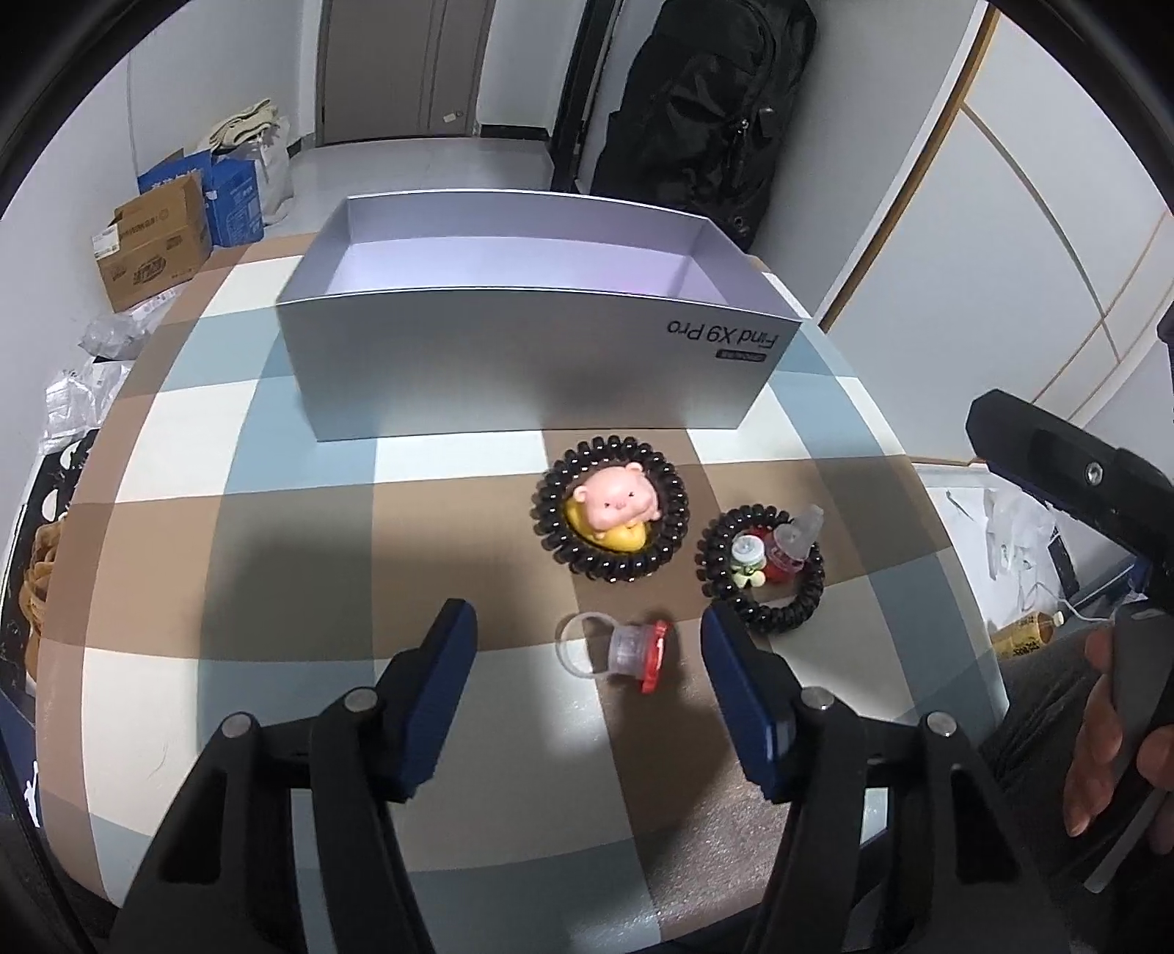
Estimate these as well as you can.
(1) If the pink pig charm and the grey box near (454, 310) were each packed in a box cut exactly to size, which box would the grey box near (454, 310) go into, the bigger box or the smaller box?
[A] the smaller box [B] the bigger box
Solution: B
(2) In the sentence 'the pink pig charm is ___ than the grey box near (454, 310)', which word makes the sentence false, bigger or smaller?
[A] bigger [B] smaller
Solution: A
